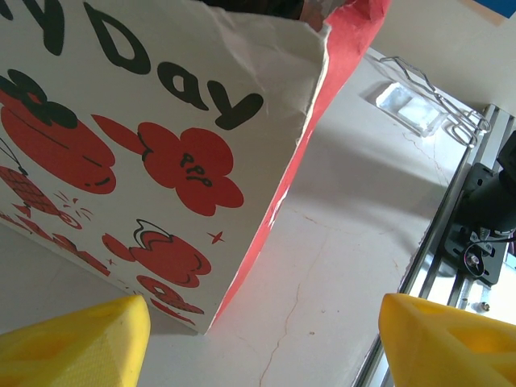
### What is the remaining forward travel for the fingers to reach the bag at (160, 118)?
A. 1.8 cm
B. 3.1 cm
B. 3.1 cm

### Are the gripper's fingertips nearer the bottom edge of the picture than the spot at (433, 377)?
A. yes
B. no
B. no

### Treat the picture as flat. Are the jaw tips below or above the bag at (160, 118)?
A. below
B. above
A. below

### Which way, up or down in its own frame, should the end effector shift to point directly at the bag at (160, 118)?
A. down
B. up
B. up

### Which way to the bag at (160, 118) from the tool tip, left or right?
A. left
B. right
A. left

